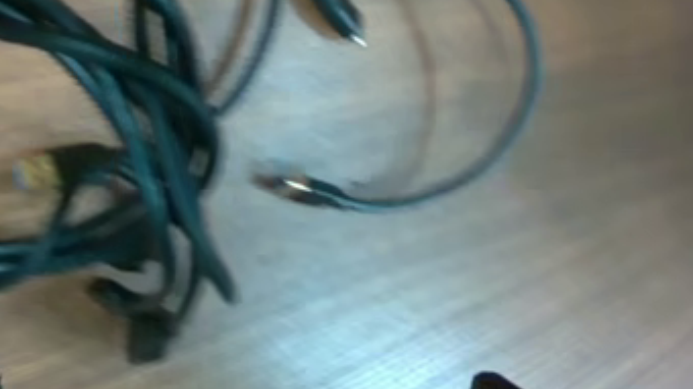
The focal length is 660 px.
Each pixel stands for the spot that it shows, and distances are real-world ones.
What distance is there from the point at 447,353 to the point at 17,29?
28.6 centimetres

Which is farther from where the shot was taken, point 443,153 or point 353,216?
point 443,153

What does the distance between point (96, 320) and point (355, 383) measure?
5.74 inches

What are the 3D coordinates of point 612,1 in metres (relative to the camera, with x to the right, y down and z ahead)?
(0.168, -0.125, 0.447)

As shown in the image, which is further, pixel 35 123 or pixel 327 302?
pixel 327 302

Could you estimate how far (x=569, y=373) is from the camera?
1.548 ft

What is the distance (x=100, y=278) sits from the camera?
24.1cm

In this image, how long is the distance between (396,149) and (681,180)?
0.306 m

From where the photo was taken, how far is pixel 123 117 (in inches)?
8.17

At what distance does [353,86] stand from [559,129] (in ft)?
0.559

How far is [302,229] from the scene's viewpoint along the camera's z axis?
0.303 metres

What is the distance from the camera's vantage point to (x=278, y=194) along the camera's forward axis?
29.1 cm

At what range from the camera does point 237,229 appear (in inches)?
11.01

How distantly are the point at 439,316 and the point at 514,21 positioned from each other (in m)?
0.170

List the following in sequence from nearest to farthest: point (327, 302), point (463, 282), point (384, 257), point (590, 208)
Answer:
point (327, 302), point (384, 257), point (463, 282), point (590, 208)

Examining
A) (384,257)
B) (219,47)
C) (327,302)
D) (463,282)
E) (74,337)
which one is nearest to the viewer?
(74,337)

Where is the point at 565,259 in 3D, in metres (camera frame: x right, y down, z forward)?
(0.137, 0.041, 0.450)

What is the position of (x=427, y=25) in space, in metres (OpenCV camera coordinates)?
(0.039, -0.085, 0.339)

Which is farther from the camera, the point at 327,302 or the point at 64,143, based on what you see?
the point at 327,302

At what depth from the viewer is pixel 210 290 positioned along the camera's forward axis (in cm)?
27.4

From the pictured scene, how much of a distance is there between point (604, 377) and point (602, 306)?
0.181 ft

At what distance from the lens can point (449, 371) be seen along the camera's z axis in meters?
0.388

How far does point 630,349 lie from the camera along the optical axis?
0.525m
